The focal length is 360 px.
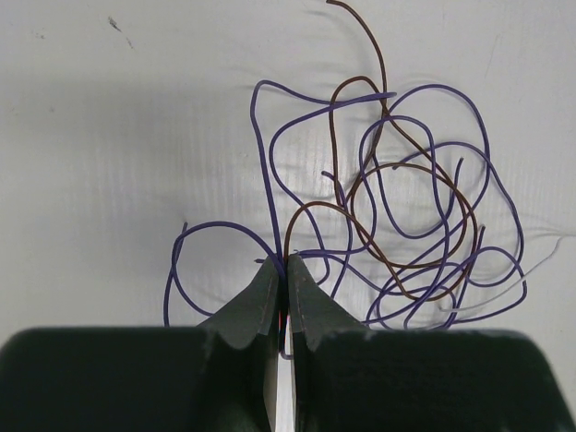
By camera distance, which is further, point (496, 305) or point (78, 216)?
point (496, 305)

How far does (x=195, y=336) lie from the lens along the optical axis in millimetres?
33

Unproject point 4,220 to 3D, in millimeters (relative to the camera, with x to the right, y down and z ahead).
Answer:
(-139, 2, 176)

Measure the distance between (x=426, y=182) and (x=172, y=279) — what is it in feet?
0.499

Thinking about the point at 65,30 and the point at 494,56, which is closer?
the point at 65,30

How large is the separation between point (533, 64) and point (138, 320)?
26.7 centimetres

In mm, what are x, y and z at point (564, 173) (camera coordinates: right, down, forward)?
(172, -27, 224)

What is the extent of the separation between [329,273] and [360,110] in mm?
92

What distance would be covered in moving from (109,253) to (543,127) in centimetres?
25.9

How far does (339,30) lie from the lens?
190 millimetres

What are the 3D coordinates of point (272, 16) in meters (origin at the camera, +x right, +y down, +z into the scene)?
(-0.008, -0.101, 0.184)

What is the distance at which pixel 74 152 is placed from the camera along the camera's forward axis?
177 mm

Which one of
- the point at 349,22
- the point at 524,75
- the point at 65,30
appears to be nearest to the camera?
the point at 65,30

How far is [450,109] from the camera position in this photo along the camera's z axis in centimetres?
20.6

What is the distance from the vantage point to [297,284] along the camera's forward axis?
10.7cm

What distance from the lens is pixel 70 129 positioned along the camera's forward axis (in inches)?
6.90

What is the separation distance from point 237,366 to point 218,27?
0.179 meters

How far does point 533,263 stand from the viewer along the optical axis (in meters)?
0.228

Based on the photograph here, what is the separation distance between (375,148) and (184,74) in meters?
0.107

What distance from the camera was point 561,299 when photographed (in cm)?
23.6

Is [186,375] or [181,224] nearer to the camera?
[186,375]

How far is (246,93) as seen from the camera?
0.612 feet

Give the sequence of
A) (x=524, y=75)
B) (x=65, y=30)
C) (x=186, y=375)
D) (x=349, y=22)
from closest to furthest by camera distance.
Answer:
(x=186, y=375) < (x=65, y=30) < (x=349, y=22) < (x=524, y=75)
